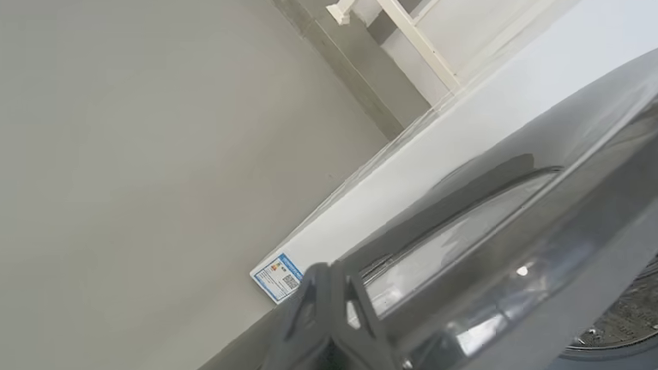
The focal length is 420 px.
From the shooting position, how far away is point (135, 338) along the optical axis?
0.67 meters

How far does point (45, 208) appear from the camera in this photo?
68.5cm

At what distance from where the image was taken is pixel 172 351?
0.69 metres

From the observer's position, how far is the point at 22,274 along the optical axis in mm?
607

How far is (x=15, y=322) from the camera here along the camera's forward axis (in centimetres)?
56.8

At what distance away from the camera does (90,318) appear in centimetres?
63.8
